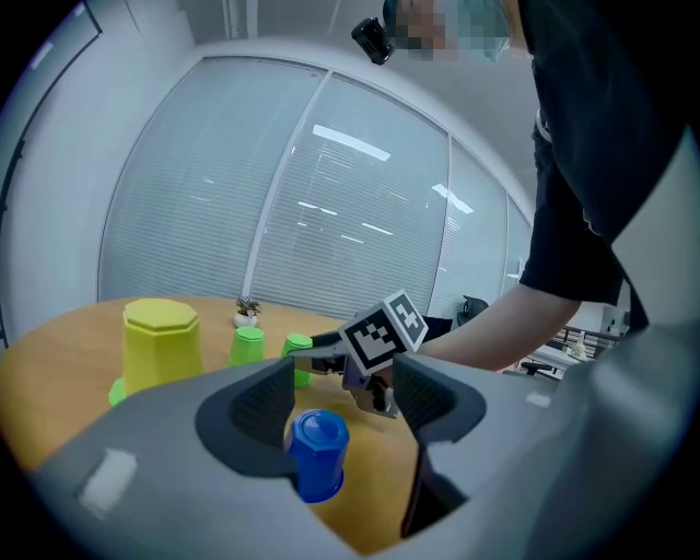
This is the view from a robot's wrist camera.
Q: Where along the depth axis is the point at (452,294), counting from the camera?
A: That's 112.7 centimeters.
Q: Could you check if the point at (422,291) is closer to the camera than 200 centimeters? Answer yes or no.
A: Yes.
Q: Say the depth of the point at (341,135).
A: I'd estimate 79.9 centimeters.
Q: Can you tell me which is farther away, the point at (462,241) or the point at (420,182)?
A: The point at (462,241) is further away.
